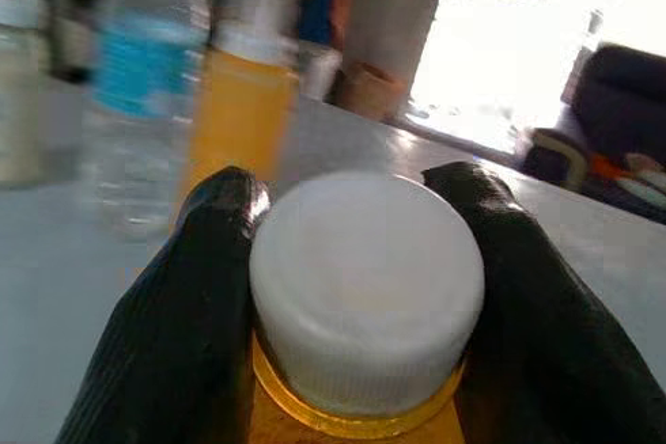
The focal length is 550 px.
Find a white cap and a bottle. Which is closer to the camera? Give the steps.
White cap: at (367, 266), depth ≈ 6.4 cm
Bottle: at (7, 49), depth ≈ 34.4 cm
Comparison: 6.4 < 34.4
Answer: white cap
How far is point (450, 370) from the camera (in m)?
0.064
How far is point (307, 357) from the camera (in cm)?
6.0
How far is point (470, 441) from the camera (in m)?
0.066
